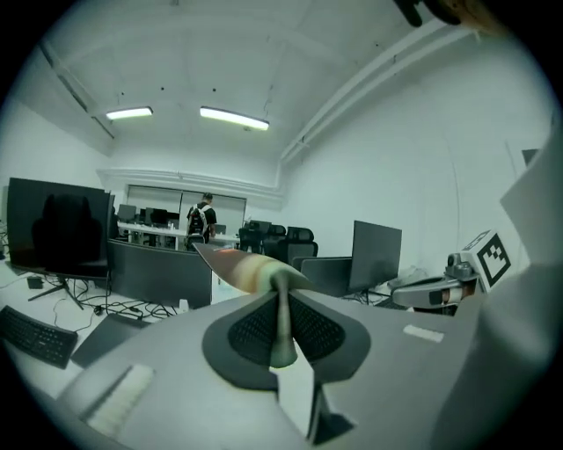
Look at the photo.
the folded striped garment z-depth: Not visible
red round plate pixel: Not visible
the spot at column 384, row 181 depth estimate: 1.24 m
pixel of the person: column 203, row 221
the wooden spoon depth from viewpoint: Not visible
